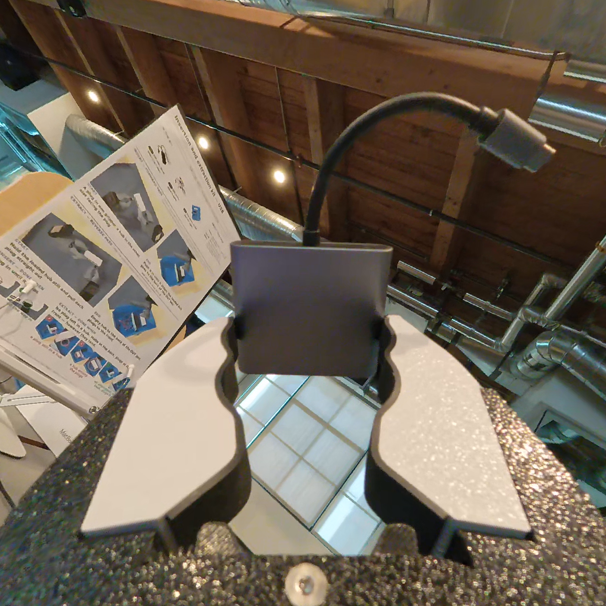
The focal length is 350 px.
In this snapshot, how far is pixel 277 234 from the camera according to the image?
12.867ft

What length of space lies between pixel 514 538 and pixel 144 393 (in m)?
0.084

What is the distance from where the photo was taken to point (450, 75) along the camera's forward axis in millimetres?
1805

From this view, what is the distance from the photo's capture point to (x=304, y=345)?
137 mm

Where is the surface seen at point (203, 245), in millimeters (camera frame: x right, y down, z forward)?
(-191, -104, 700)

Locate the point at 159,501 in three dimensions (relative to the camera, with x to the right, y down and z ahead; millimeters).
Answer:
(-26, 36, 60)

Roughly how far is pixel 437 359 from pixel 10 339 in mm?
524

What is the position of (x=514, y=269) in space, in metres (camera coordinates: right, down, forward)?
(1.757, -0.253, 2.889)

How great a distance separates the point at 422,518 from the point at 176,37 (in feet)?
12.039

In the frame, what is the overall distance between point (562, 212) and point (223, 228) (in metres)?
2.541

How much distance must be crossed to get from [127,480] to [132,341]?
0.582 m

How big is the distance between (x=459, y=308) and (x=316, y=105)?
2.028 m

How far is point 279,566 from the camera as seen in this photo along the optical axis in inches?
1.85

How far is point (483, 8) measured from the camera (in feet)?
4.384

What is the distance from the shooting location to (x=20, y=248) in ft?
1.458

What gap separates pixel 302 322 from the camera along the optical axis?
13.4 cm

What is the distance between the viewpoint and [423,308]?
2.953m

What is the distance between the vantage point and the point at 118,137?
5.336 metres
